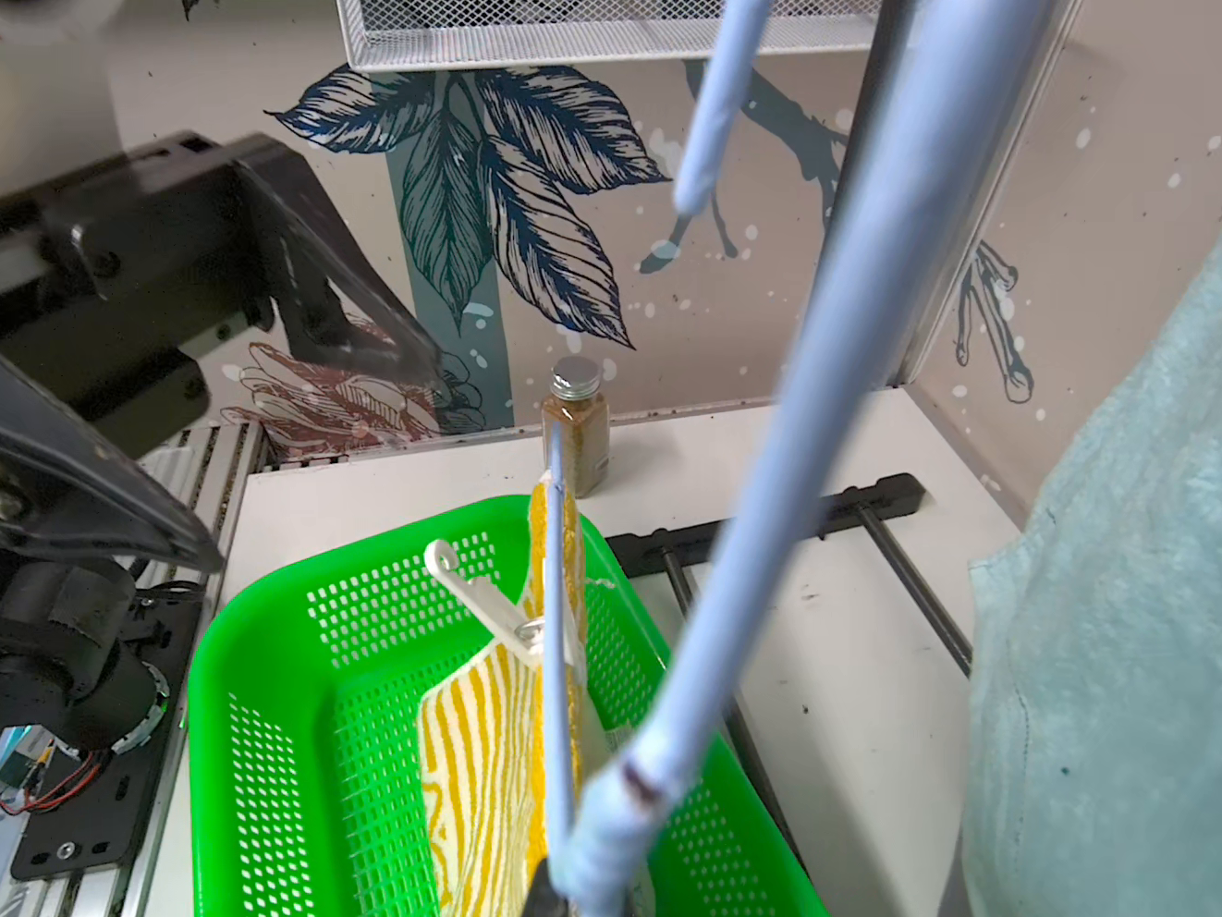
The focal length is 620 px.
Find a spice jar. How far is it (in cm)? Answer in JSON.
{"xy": [573, 407], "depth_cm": 53.4}
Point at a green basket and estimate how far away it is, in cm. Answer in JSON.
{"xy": [326, 649], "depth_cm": 45.0}
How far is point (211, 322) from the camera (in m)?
0.21
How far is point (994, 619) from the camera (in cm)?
38.9
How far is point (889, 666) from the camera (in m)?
0.48
